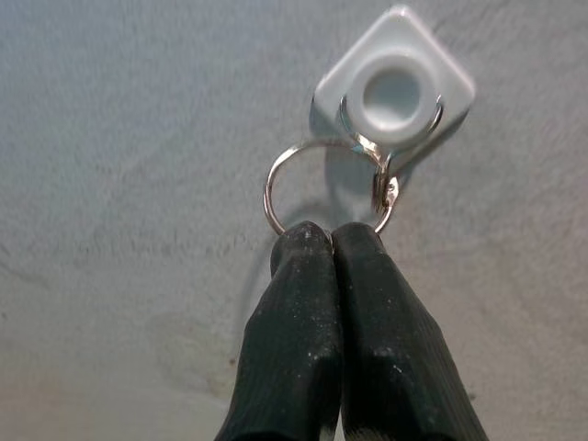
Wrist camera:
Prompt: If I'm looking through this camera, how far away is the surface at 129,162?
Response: Approximately 16.4 centimeters

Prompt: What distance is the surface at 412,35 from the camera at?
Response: Approximately 11.8 centimeters

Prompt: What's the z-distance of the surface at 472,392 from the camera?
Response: Approximately 16.4 centimeters

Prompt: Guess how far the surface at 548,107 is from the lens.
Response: Approximately 11.5 centimeters

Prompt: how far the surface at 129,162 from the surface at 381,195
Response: Approximately 11.0 centimeters

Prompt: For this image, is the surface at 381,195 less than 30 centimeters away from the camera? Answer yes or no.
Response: Yes

